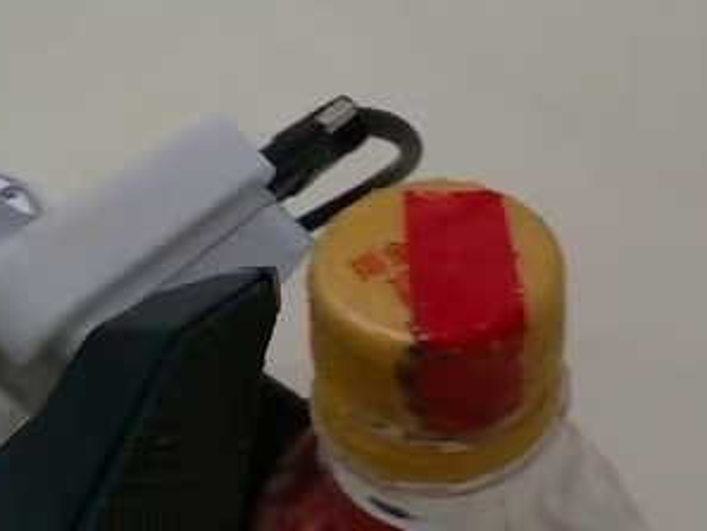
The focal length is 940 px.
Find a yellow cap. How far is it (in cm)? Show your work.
Position in the image: (434, 277)
Edges: (436, 182), (436, 482)
Span in the image = 482 − 182 = 300 px
Physical span ≈ 3.5 cm
Depth = focal length × physical span / span in the image = 940 × 3.5 / 300 = 11.0 cm
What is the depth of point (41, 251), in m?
0.124
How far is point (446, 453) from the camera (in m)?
0.104
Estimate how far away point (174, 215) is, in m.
0.134
